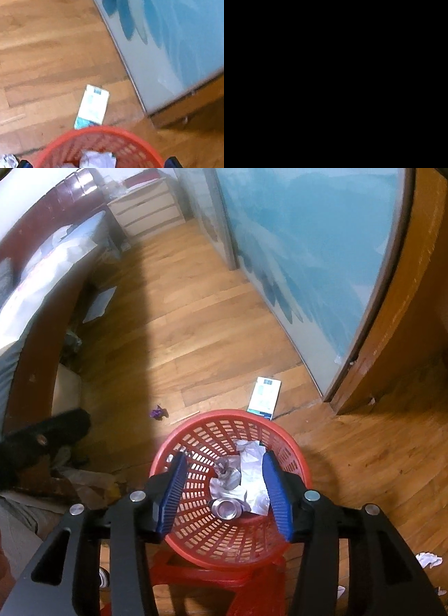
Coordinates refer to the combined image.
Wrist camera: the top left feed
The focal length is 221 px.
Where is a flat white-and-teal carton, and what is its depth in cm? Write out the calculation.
Location: (93, 107)
Opposite edges: (79, 105), (104, 113)
Size in pixels = √((104 − 79)² + (113 − 105)²) = 26 px
Actual size ≈ 7.8 cm
Distance from the camera = focal length × actual size ÷ size in pixels = 221 × 7.8 ÷ 26 = 66.3 cm
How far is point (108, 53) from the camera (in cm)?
73.0
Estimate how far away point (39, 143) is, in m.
0.573
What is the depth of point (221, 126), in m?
0.792
